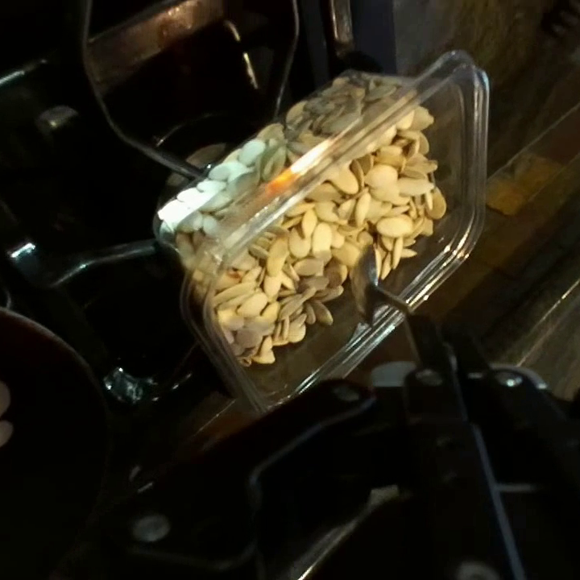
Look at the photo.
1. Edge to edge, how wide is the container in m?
about 0.178 m
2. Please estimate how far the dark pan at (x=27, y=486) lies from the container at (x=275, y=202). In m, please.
about 0.178 m
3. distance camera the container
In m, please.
about 0.258 m
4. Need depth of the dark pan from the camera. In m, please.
about 0.279 m
